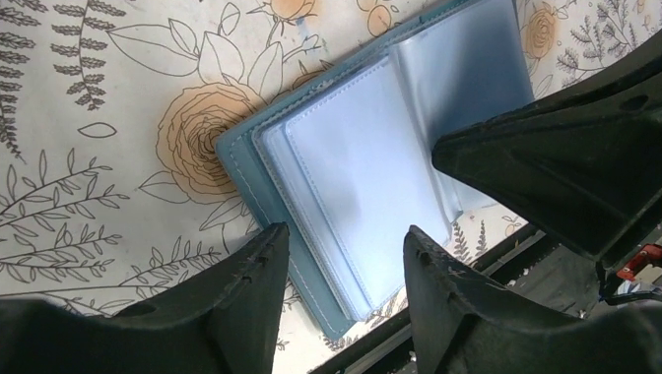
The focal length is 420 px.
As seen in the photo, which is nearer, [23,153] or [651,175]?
[23,153]

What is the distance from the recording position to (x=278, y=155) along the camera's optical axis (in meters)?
0.144

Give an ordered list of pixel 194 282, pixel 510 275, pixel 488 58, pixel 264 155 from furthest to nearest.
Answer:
pixel 510 275, pixel 488 58, pixel 264 155, pixel 194 282

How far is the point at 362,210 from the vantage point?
17.1 cm

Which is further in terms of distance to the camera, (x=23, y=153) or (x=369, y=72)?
(x=369, y=72)

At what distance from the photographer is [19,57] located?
0.111m

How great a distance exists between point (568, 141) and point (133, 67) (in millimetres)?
151

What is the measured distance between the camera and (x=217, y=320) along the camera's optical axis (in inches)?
2.89

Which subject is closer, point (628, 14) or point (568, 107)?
point (568, 107)

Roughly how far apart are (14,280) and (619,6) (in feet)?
1.128

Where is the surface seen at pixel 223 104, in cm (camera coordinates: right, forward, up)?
(-3.6, 14.2, 2.7)

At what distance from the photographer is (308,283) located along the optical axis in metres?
0.169

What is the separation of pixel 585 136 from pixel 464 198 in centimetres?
6.5

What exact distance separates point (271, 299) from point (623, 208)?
0.134 m

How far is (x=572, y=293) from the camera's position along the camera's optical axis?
1.040ft

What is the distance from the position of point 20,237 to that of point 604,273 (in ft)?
1.227

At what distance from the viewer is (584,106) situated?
154 millimetres

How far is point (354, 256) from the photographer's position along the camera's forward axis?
17.3 centimetres

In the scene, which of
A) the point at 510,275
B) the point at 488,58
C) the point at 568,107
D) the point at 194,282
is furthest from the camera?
the point at 510,275

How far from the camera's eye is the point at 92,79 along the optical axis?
121 mm

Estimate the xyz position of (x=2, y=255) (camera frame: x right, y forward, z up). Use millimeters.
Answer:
(-90, 120, -19)

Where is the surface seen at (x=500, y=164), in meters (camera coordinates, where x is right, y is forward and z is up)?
(0.071, 0.173, 0.009)

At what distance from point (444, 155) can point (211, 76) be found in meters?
0.100
